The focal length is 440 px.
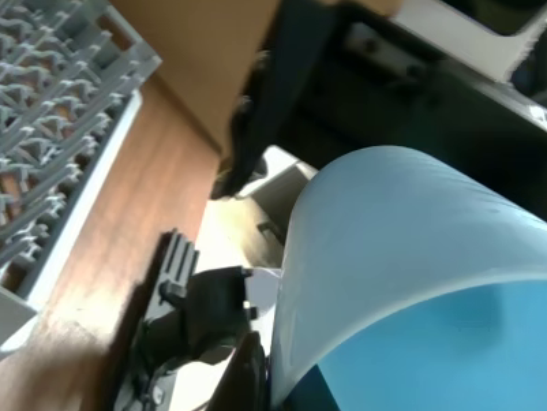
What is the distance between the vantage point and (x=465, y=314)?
13.3 cm

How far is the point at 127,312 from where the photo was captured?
1.804ft

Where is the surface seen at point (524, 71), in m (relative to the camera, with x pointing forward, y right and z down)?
(0.249, 0.143, -0.076)

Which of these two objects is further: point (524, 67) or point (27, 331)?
point (27, 331)

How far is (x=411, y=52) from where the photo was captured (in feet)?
0.58

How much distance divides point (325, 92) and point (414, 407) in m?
0.13

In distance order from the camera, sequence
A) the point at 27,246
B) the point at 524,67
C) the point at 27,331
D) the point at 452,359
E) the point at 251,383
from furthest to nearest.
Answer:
the point at 27,246 > the point at 27,331 > the point at 524,67 > the point at 452,359 > the point at 251,383

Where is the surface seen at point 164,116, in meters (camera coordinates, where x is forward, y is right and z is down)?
(0.847, -0.209, -0.170)

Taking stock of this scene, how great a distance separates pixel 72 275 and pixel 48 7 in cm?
39.5

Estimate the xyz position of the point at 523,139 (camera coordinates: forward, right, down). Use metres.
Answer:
(0.169, 0.097, -0.025)

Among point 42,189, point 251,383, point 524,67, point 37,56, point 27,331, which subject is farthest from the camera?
point 37,56

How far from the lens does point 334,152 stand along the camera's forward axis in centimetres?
19.8

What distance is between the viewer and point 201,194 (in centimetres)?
82.4

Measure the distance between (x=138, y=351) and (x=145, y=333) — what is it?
0.81 inches

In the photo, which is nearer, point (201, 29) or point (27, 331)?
point (27, 331)

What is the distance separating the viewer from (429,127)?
0.591ft

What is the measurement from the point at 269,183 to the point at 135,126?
2.18m

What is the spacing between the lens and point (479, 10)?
169mm

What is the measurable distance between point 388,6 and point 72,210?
24.28 inches

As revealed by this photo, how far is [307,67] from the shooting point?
152 mm

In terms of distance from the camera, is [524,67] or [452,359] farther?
[524,67]

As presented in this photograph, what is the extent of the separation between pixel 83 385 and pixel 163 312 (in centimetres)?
12.6

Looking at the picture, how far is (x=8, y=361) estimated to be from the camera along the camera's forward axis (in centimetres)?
40.8
